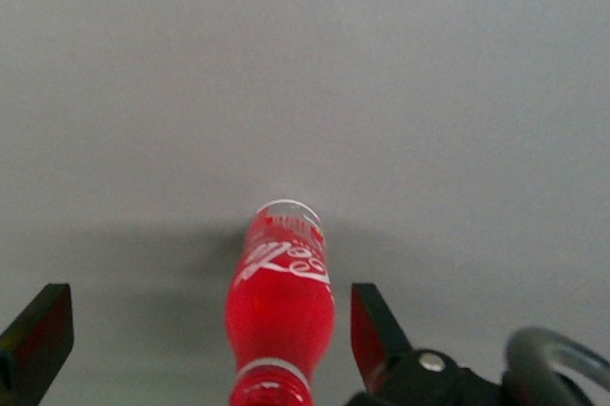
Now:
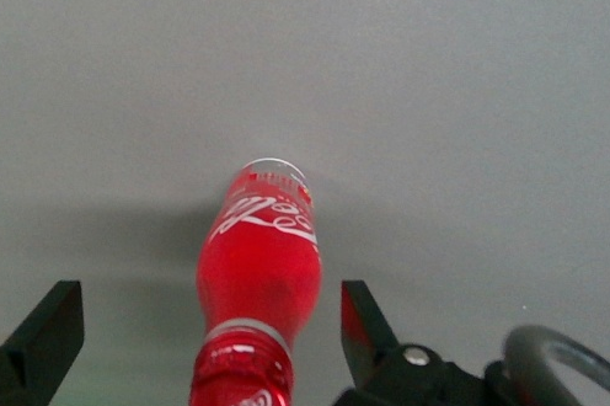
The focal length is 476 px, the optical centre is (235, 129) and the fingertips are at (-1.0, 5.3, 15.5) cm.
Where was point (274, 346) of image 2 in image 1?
[295, 381]
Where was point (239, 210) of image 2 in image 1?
[258, 257]
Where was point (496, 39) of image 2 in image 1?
[485, 83]
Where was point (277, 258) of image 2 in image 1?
[294, 301]
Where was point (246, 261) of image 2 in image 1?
[267, 305]
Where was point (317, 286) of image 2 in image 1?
[331, 323]
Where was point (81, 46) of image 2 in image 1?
[105, 103]
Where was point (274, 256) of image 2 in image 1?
[292, 299]
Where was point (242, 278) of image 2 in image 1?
[265, 321]
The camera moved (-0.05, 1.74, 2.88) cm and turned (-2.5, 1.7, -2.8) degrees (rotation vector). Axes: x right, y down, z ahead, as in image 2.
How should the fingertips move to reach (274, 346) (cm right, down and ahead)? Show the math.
In image 1: (295, 381)
Lens distortion: small, but the parallax is too slight for a reliable depth
Estimated depth ~ 11.5 cm
Right of the camera = (x - centre x) * depth / focal length = (274 - 235) * 11.5 / 476 = 0.9 cm
Down from the camera = (y - centre y) * depth / focal length = (346 - 129) * 11.5 / 476 = 5.2 cm
Offset = (right, down, depth) - fingertips = (0.9, 5.2, 11.5) - (-1.0, 5.3, 15.5) = (1.9, -0.1, -4.0) cm
If I closed now, would that point be between the fingertips? maybe
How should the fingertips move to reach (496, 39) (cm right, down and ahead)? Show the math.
In image 1: (485, 83)
Lens distortion: small
Without the rotation = (485, 83) rotated by (2.5, -1.7, 2.8) degrees = (471, 75)
Disparity in y = 75 - 39 = 36 px
Pixels from centre = 75 - 129 = -54 px
Depth = (focal length * move down - pixels from centre * move ahead) / disparity = (476 * 1.74 - (-54) * 2.88) / 36 = (828.24 - (-155.52)) / 36 = 983.76 / 36 = 27.3 cm
Right of the camera = (x - centre x) * depth / focal length = (496 - 235) * 27.3 / 476 = 15.0 cm
Down from the camera = (y - centre y) * depth / focal length = (39 - 129) * 27.3 / 476 = -5.2 cm
Offset = (right, down, depth) - fingertips = (15.0, -5.2, 27.3) - (-1.0, 5.3, 15.5) = (16.0, -10.5, 11.8) cm
If I closed now, would that point be between the fingertips? no
